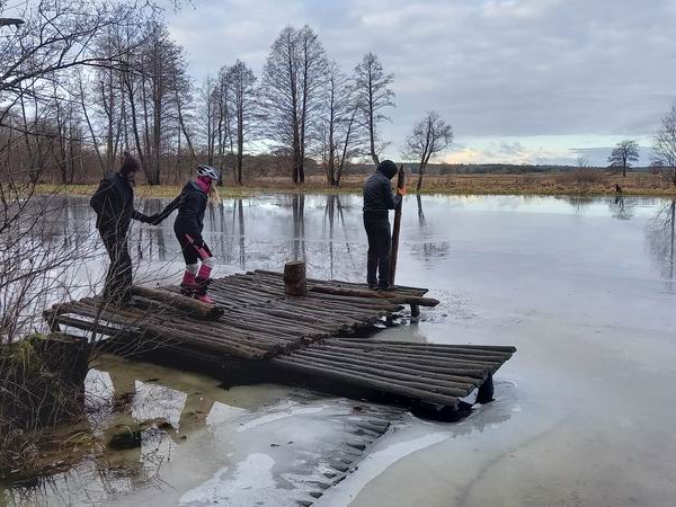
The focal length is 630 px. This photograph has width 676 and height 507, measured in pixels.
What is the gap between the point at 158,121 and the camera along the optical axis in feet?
131

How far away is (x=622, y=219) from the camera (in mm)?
23930

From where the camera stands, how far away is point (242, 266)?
40.8ft

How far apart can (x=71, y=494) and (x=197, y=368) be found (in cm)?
272

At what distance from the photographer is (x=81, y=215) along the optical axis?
69.9 feet

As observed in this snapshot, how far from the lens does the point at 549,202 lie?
36.9 m

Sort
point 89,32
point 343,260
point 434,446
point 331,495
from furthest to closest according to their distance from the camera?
point 343,260 > point 89,32 > point 434,446 > point 331,495

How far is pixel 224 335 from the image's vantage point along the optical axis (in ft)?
21.4

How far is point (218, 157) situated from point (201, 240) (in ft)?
160

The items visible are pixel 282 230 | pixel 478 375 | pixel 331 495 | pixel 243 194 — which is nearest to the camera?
pixel 331 495

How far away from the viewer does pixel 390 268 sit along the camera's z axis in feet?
30.4

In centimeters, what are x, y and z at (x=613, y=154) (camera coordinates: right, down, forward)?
(3355, -1200, 7651)

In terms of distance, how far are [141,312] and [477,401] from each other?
3.79 meters

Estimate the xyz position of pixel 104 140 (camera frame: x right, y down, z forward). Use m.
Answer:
(-14.68, -7.11, 39.55)

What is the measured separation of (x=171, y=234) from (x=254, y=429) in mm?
13140

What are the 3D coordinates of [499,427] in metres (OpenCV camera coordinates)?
(1.30, 1.40, 5.05)

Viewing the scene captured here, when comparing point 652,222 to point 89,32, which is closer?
point 89,32

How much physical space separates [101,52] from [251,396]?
4261mm

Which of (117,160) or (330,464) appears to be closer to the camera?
(330,464)

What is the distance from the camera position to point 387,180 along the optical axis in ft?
30.4

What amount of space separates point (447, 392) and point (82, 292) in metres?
5.62

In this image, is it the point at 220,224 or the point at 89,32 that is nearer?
the point at 89,32

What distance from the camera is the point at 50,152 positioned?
428 cm
